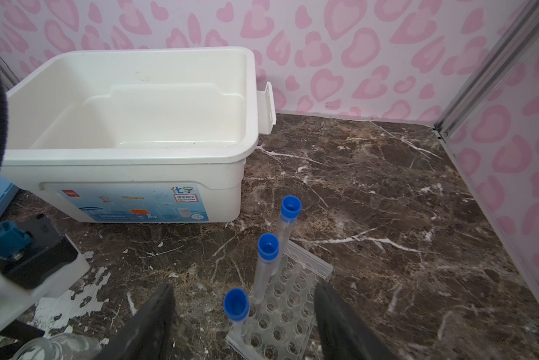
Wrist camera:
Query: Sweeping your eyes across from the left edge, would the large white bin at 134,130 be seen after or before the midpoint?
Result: before
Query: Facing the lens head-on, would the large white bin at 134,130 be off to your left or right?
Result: right
